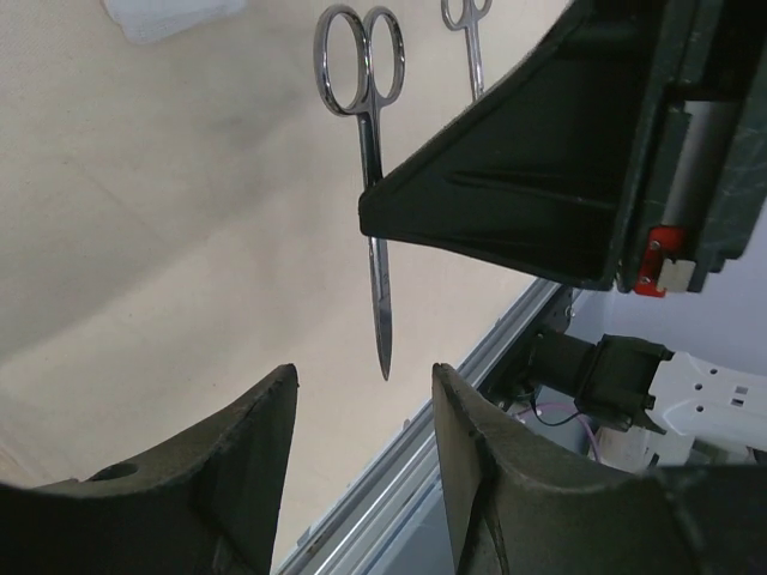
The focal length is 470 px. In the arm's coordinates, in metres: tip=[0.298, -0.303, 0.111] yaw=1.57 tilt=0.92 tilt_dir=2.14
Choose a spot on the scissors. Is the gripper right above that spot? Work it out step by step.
Scissors: at (368, 101)
Going straight down, the gripper lands at: (212, 289)
Offset right in the picture ≈ 0.022 m
Offset up in the picture ≈ 0.079 m
Picture right, in the arm's axes = (cos(yaw), sin(yaw)) = (cos(1.57), sin(1.57)) = (0.001, 1.000)
Picture up, in the arm's axes = (-sin(yaw), cos(yaw)) = (-1.000, 0.001)
Move = offset right * picture right + offset up * picture up = 0.022 * (0.001, 1.000) + 0.079 * (-1.000, 0.001) = (-0.079, 0.022) m
Goal = tip + move = (0.298, -0.303) + (-0.079, 0.022) = (0.219, -0.281) m
Distance to move = sqrt((-0.079)^2 + 0.022^2) = 0.082 m
Lined up (within 0.02 m)? 0.082 >= 0.02, so no
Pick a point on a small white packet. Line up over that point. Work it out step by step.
Small white packet: at (148, 20)
Going straight down, the gripper lands at: (212, 289)
Offset right in the picture ≈ -0.010 m
Offset up in the picture ≈ 0.104 m
Picture right, in the arm's axes = (cos(yaw), sin(yaw)) = (cos(1.57), sin(1.57)) = (0.001, 1.000)
Picture up, in the arm's axes = (-sin(yaw), cos(yaw)) = (-1.000, 0.001)
Move = offset right * picture right + offset up * picture up = -0.010 * (0.001, 1.000) + 0.104 * (-1.000, 0.001) = (-0.104, -0.010) m
Goal = tip + move = (0.298, -0.303) + (-0.104, -0.010) = (0.194, -0.313) m
Distance to move = sqrt((-0.104)^2 + (-0.010)^2) = 0.104 m
Lined up already (within 0.02 m)? 0.104 >= 0.02, so no
